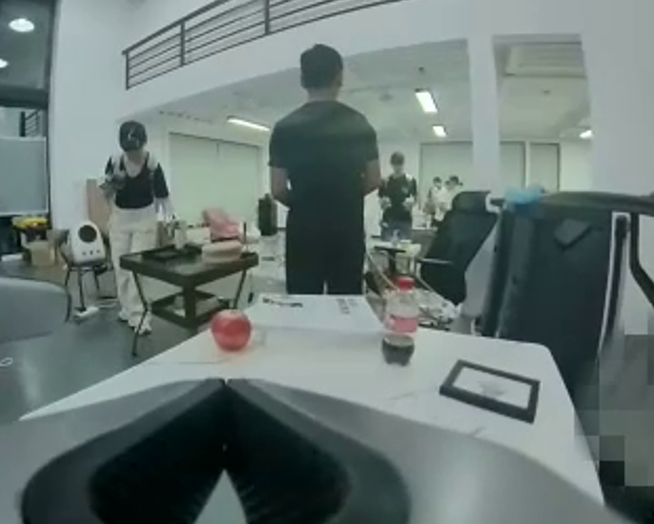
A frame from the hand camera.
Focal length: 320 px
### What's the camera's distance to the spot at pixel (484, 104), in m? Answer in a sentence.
The distance between the lens and the spot at pixel (484, 104) is 2.446 m.

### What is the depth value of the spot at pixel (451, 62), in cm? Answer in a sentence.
From the lens, the spot at pixel (451, 62) is about 296.3 cm away.

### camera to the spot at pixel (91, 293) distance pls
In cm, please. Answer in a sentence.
The z-distance from the camera to the spot at pixel (91, 293) is 277.5 cm.

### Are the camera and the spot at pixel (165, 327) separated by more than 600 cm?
no

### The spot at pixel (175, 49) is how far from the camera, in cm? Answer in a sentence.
The depth of the spot at pixel (175, 49) is 388.9 cm.

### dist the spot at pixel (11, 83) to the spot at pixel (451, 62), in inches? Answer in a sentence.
The spot at pixel (451, 62) lies at a distance from the spot at pixel (11, 83) of about 244.5 in.

